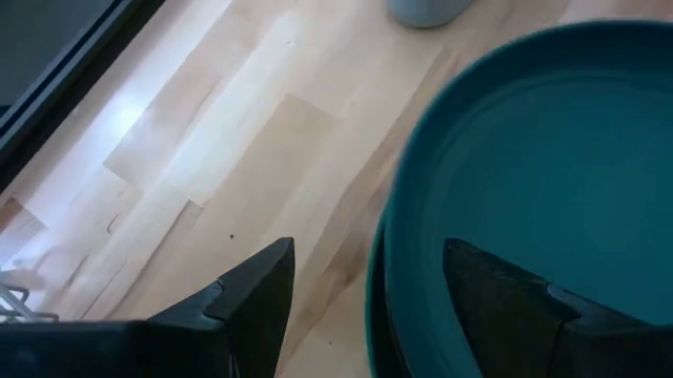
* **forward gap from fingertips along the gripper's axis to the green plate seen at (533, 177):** 54 millimeters
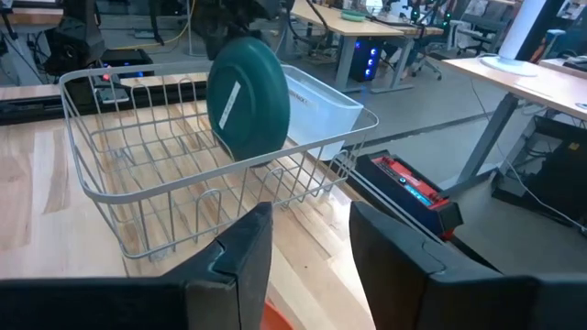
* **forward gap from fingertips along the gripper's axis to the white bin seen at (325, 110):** 351 millimeters
